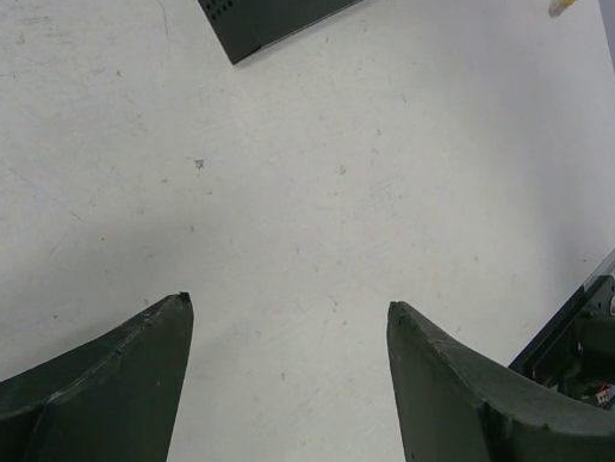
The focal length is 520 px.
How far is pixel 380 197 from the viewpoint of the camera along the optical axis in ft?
1.069

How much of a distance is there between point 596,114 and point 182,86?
0.493 metres

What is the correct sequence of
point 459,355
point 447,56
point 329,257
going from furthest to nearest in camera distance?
point 447,56 → point 329,257 → point 459,355

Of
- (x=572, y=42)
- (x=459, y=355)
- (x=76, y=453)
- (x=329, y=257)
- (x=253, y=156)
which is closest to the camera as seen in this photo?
(x=76, y=453)

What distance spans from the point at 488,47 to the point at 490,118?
0.061m

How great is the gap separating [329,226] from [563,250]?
296mm

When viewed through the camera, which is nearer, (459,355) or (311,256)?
(459,355)

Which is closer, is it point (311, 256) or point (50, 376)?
point (50, 376)

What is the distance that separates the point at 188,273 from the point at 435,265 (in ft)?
0.611

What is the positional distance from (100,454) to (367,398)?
23.6 cm

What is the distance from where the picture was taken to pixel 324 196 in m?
0.295

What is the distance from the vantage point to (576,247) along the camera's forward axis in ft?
1.644

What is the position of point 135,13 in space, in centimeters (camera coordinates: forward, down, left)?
(23.3, -9.7, 7.7)

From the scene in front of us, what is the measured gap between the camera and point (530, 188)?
45.2 cm

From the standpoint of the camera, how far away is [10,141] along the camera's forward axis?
195mm

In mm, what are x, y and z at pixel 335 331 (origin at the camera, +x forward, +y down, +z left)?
(291, 57, -16)

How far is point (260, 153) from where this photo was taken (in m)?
0.269

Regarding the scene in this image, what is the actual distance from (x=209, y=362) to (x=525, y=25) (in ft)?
1.376

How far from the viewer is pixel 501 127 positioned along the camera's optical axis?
429 mm

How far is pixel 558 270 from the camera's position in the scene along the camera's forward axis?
1.550ft

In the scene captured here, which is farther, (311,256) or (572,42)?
(572,42)

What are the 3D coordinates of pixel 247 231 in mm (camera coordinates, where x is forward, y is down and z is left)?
(259, 0, 30)

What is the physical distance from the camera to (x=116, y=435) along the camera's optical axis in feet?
0.304
